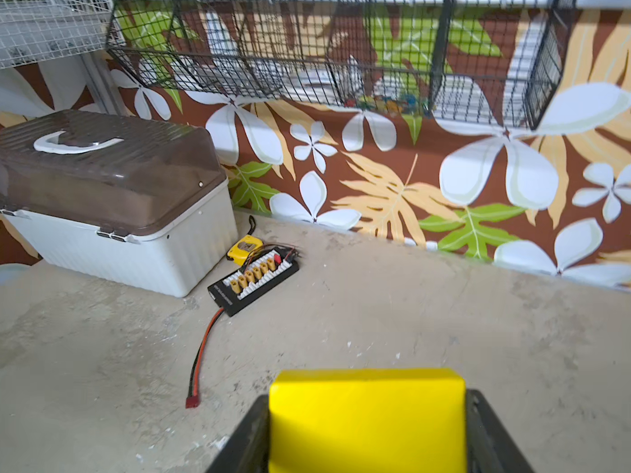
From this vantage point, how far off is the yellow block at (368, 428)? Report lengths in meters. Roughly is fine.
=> 0.09 meters
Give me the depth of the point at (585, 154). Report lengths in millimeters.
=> 394 millimeters
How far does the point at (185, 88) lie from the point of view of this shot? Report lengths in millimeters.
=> 485 millimeters
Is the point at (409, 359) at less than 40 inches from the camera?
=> yes
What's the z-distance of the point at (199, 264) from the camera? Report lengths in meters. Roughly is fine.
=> 0.55 meters
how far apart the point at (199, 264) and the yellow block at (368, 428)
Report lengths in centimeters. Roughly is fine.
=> 51 centimeters
